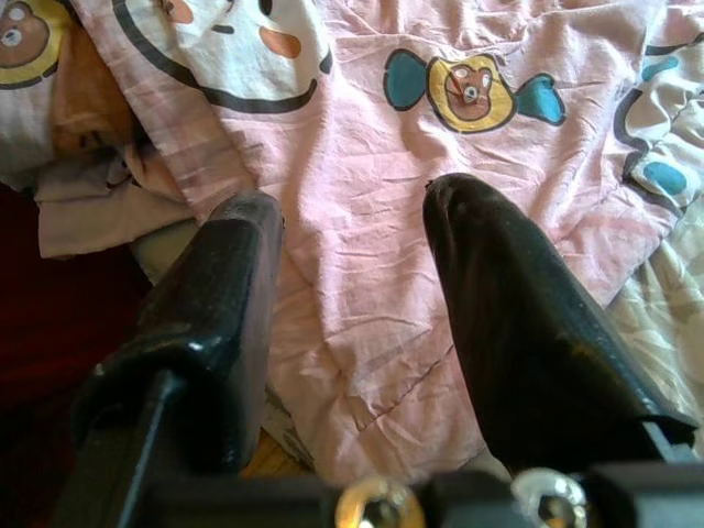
Between point column 685, row 353 and point column 103, row 35, what's closest to the camera?
Point column 685, row 353 is in front.
How far does point column 521, row 138 lie from the point of view of this shot?
Roughly 0.322m.
What is the depth value of point column 216, row 268?
The depth is 0.064m.
For my depth test, please say which of point column 37, row 448 and point column 242, row 100 is the farther object.
I think point column 37, row 448.
How far into the scene is point column 575, row 257, counting from the camera?
It's 0.266m away.
